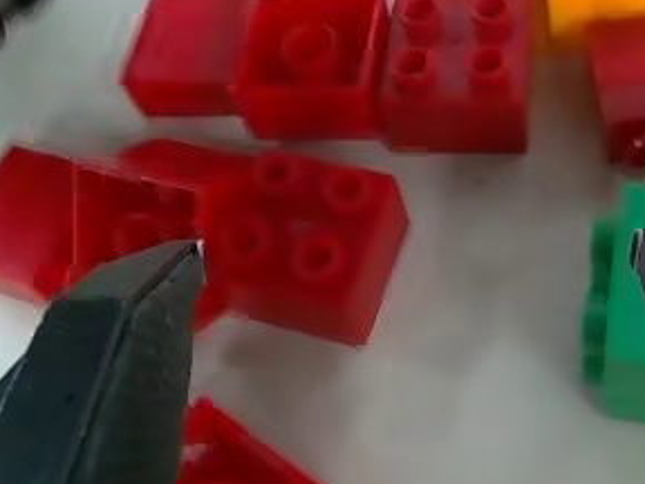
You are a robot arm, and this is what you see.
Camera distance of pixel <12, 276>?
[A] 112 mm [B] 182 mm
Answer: B
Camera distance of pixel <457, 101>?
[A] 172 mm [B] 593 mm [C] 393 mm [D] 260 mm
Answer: A
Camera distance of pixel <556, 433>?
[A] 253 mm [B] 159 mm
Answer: B
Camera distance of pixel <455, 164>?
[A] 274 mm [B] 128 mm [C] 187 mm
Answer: C
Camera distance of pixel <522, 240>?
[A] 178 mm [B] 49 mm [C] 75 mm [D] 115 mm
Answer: A
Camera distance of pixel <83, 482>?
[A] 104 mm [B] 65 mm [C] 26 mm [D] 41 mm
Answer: B
